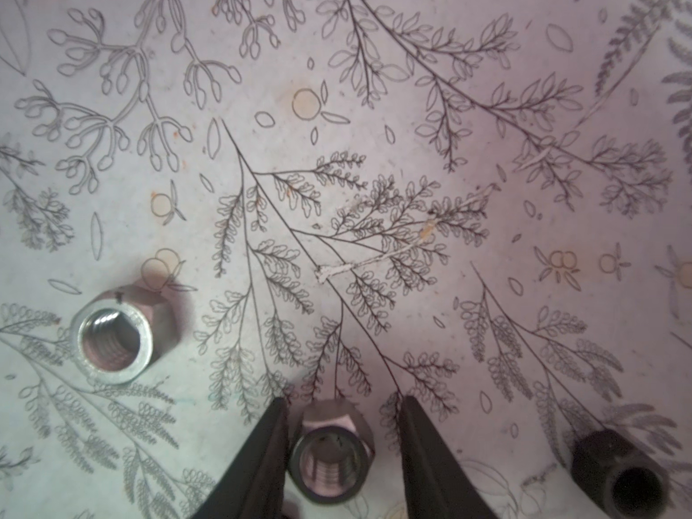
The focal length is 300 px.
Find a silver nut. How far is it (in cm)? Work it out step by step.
Pixel: (329, 461)
Edges: (294, 443), (372, 460)
Apparent span = sqrt((372 - 294)^2 + (460 - 443)^2) = 80 px
Actual span: about 2.4 cm
Depth = focal length * actual span / apparent span = 300 * 2.4 / 80 = 9.0 cm
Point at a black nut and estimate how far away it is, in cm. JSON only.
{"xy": [620, 475], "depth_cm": 8.9}
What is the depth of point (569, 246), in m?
0.097
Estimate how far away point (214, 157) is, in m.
0.096
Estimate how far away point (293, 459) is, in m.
0.088
